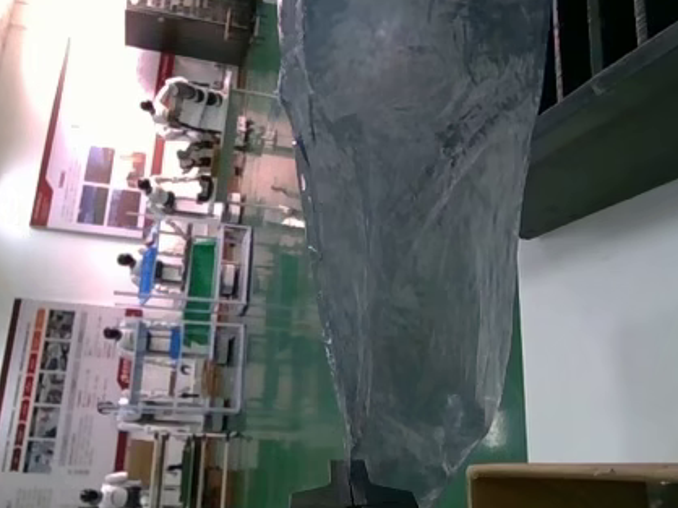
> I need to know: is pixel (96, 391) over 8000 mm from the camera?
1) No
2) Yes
1) No
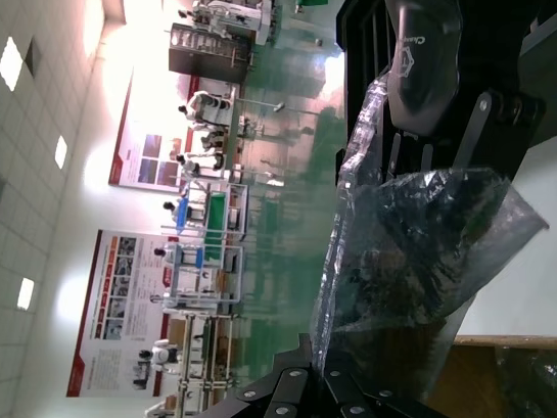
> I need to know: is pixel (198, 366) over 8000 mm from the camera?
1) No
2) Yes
1) No
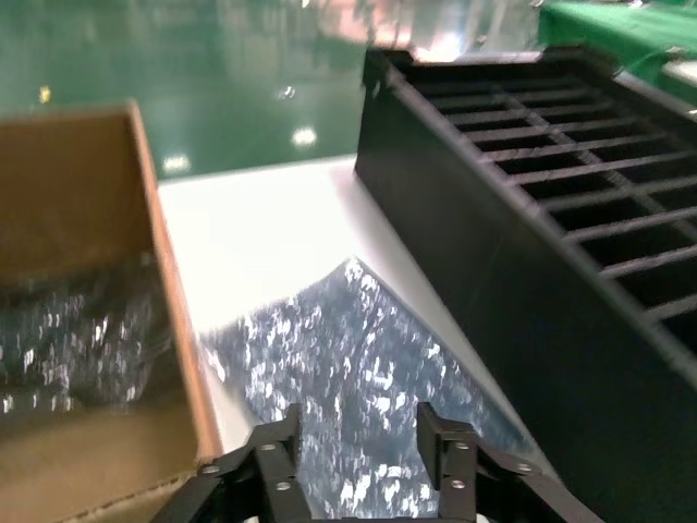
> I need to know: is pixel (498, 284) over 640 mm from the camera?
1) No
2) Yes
1) No
